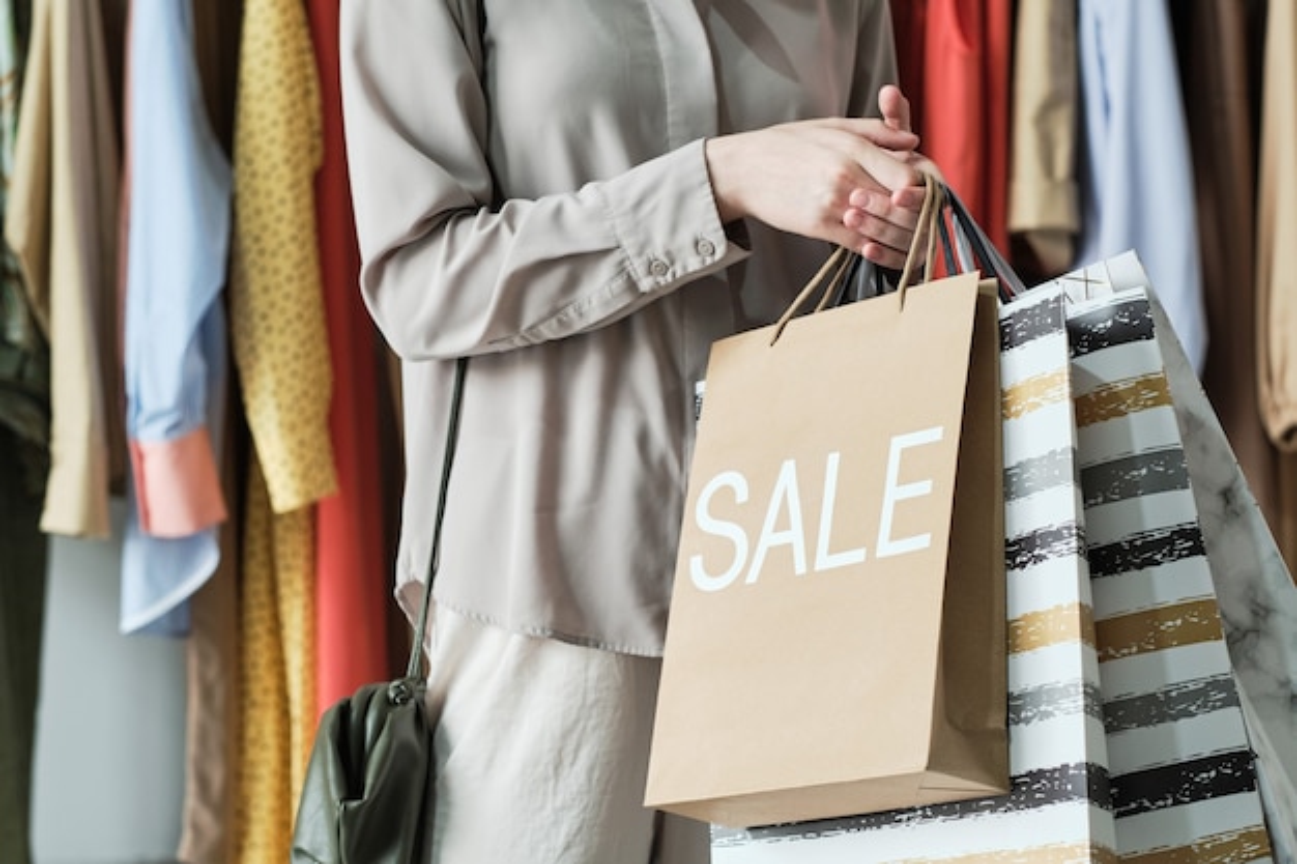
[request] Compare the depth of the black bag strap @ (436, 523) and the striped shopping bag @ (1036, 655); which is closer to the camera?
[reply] Closer: the striped shopping bag
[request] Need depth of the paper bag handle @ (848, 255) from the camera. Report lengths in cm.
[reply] Looks like 186.9 cm.
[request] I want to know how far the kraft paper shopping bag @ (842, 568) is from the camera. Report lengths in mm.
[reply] Close to 1661 mm.
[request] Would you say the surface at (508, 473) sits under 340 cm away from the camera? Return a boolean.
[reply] True
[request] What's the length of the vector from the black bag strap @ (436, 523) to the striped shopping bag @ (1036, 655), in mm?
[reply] The distance is about 491 mm.
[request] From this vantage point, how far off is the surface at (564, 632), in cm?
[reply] The camera is 187.4 cm from the surface at (564, 632).
